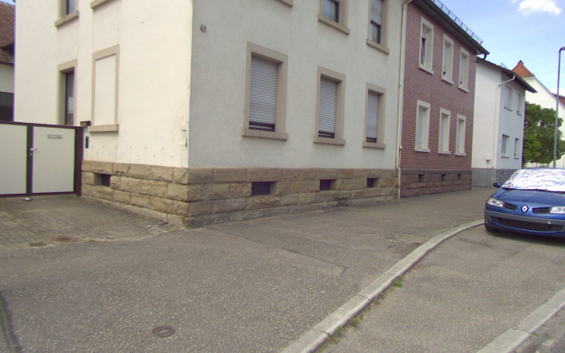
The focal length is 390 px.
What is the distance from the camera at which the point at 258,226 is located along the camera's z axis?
7423mm

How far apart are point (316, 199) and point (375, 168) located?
3203 millimetres

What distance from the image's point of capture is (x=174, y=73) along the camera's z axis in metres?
7.18

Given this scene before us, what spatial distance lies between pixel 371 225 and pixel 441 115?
1018 centimetres

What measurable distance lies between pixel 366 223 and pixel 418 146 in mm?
7421

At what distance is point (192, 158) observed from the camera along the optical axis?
7.07 m

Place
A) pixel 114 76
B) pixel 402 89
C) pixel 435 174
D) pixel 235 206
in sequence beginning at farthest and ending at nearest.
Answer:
pixel 435 174 → pixel 402 89 → pixel 114 76 → pixel 235 206

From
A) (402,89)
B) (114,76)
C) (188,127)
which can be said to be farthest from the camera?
(402,89)

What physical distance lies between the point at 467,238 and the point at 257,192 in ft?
14.0

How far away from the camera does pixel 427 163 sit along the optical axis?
1584 centimetres

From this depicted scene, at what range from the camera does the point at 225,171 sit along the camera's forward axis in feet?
24.9

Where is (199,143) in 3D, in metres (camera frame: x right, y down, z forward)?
(-1.53, -0.58, 7.17)

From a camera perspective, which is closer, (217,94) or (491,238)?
(217,94)

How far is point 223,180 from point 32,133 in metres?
4.88

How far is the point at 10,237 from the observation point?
5.68 m

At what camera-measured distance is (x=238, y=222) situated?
25.1 ft

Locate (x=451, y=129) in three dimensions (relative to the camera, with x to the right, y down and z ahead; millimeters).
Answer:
(7371, -1986, 17775)

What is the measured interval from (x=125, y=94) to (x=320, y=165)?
4972mm

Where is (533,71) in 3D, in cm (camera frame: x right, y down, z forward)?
(3384, -1374, 5517)

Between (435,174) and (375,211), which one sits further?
(435,174)

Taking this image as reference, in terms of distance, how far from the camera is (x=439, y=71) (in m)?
16.3

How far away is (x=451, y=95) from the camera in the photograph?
57.8 ft

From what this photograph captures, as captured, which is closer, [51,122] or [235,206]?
[235,206]
